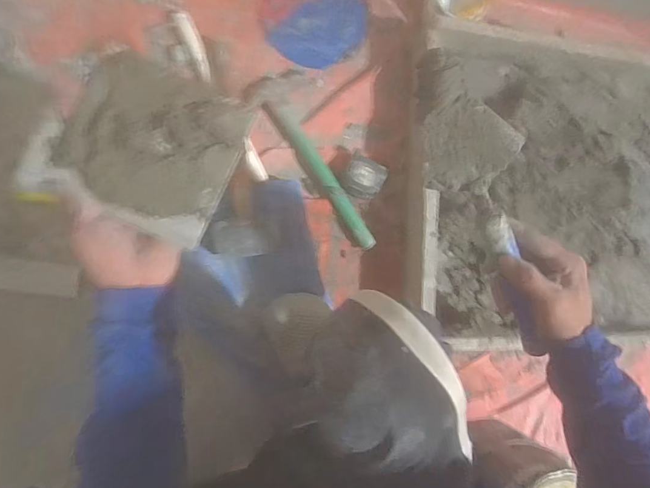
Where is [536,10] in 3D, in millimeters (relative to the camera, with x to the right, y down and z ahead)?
(403, -444, 742)

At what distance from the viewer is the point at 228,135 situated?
36.2cm

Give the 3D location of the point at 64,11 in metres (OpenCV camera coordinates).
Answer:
(-0.398, -0.355, 0.605)

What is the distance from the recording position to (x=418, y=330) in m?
0.26

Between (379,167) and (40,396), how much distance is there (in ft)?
2.18

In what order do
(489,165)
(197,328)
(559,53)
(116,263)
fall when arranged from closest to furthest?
(116,263), (489,165), (197,328), (559,53)

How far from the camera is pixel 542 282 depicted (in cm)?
36.4

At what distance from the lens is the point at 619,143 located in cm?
74.8

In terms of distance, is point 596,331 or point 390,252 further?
point 390,252

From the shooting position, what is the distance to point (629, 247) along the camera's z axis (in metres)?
0.75

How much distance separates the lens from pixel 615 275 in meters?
0.75

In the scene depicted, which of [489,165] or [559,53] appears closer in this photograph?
[489,165]

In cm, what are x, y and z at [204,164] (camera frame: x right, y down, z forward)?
(-11.0, -7.3, 36.0)

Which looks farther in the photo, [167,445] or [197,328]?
[197,328]

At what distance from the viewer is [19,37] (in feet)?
1.93

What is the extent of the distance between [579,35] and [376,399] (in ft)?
2.90

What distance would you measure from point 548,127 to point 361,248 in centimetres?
39.7

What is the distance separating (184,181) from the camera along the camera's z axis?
1.175ft

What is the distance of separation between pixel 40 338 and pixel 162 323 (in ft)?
1.43

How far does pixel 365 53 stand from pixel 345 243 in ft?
1.09

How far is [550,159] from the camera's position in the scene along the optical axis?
70.9 centimetres

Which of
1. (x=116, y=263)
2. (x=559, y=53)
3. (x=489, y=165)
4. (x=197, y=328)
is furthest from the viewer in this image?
(x=559, y=53)

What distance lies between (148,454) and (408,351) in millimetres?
249
